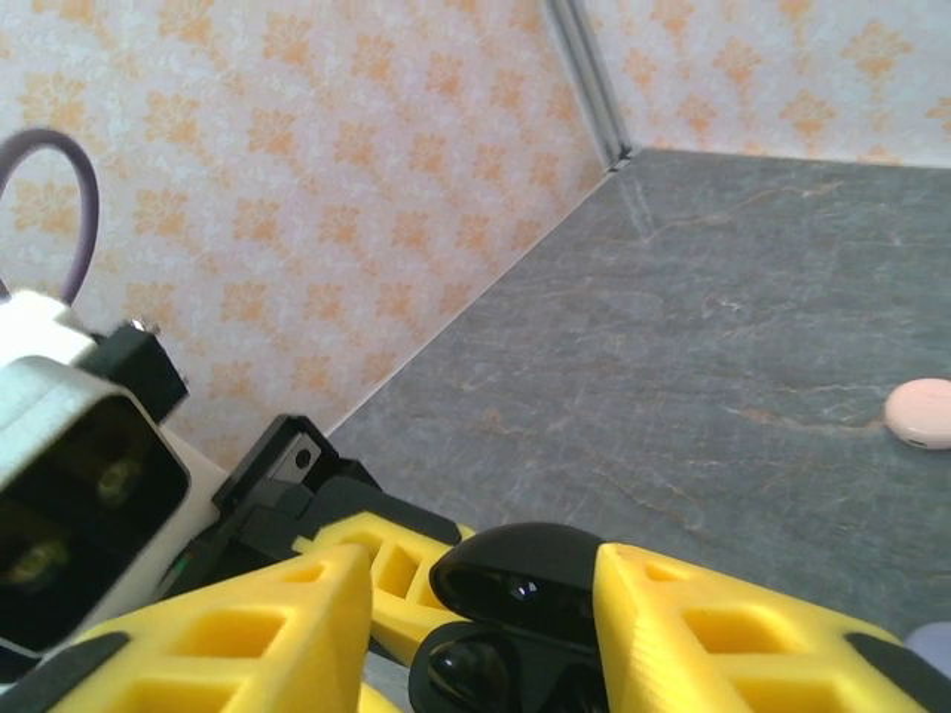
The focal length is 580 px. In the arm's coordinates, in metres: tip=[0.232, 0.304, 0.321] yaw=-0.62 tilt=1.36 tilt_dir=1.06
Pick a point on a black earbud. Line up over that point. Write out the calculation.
Black earbud: pixel (473, 672)
Spot straight below the gripper: (528, 616)
Error right in the image ≈ -0.013 m
Error up in the image ≈ -0.006 m
Image right, in the arm's axes = (cos(yaw), sin(yaw)) = (cos(-0.62), sin(-0.62)) = (0.814, -0.581)
Image up, in the arm's axes = (-sin(yaw), cos(yaw)) = (0.581, 0.814)
Move = error right · image right + error up · image up = -0.013 · (0.814, -0.581) + (-0.006) · (0.581, 0.814) = (-0.014, 0.003) m
Goal = tip + move = (0.232, 0.304) + (-0.014, 0.003) = (0.218, 0.307) m
Length of the move = √((-0.014)² + 0.003²) = 0.014 m
Lined up before the move (within 0.02 m)? 0.014 < 0.02, so yes
